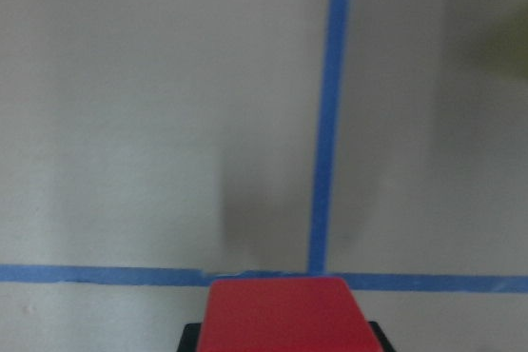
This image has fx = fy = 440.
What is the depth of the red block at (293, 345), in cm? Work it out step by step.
Physical size ~ 4.8 cm
Opposite edges: (198, 345), (380, 345)
Size in pixels = 380 - 198 = 182 px
Distance = focal length * physical size / size in pixels = 440 * 4.8 / 182 = 11.6 cm
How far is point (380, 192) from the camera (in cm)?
23.3
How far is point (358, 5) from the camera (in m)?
0.216
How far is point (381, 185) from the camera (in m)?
0.232
